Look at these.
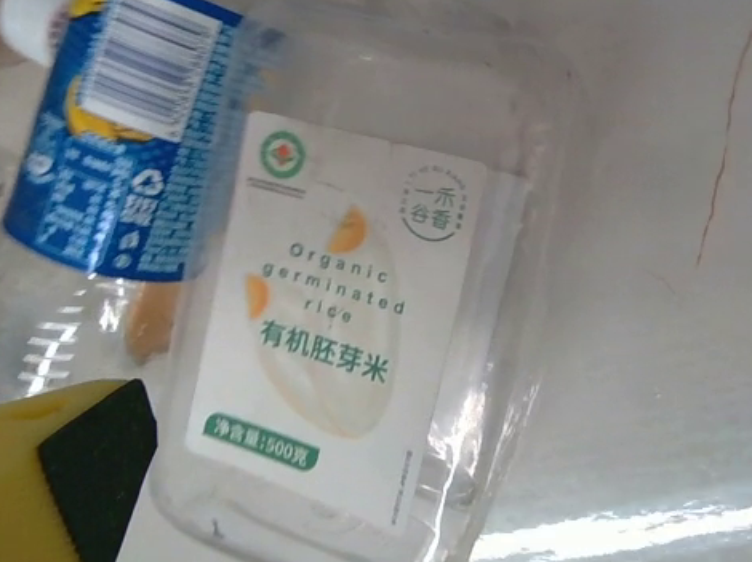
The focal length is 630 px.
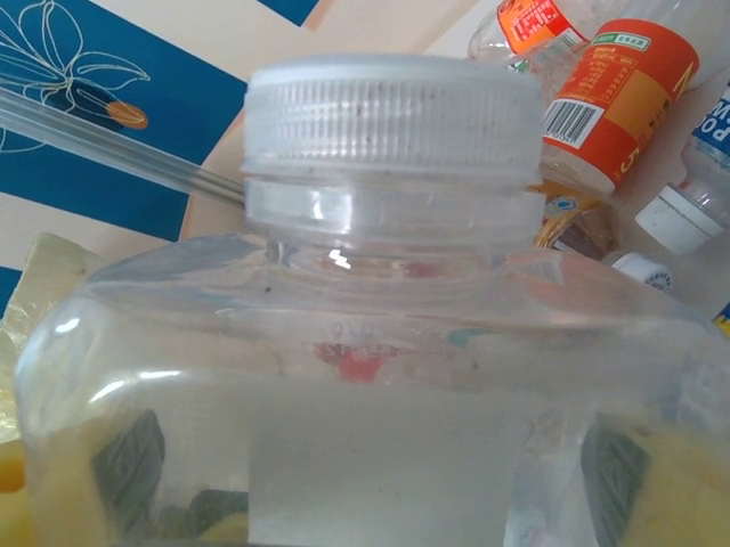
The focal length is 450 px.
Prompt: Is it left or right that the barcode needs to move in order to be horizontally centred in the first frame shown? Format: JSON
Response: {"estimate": "right"}

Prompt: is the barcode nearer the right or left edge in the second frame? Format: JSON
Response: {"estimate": "right"}

